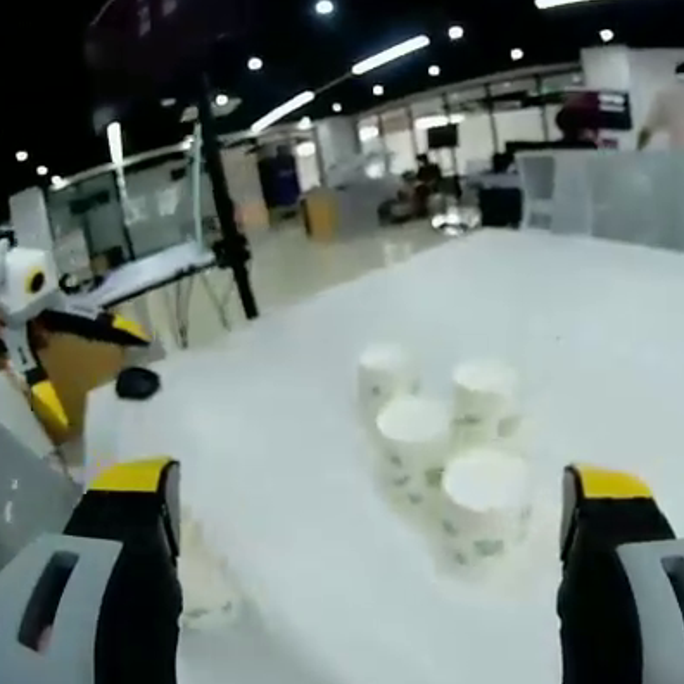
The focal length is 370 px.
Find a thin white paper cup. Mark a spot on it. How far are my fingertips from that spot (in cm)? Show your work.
Where the fingertips would meet: pixel (398, 456), depth ≈ 12.8 cm
Thin white paper cup: pixel (386, 368), depth ≈ 30.8 cm
Forward = object depth - fingertip depth = 30.8 - 12.8 = 18.0 cm
Right of the fingertips ≈ 0.4 cm
Down from the fingertips ≈ -0.3 cm
Distance = √(forward² + right² + down²) = √(18.0² + 0.4² + (-0.3)²) = 18.0 cm
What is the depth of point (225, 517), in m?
0.26
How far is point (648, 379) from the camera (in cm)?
32.3
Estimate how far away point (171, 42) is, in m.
0.47
